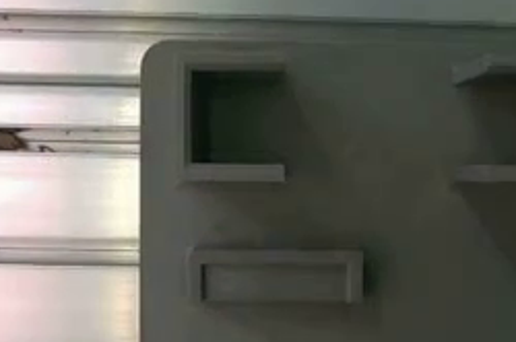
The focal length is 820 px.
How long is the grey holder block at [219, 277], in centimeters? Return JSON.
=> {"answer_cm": 5.7}
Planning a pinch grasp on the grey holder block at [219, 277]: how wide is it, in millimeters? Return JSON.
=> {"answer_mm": 18}
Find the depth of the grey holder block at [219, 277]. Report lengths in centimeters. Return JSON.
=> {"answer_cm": 27.2}
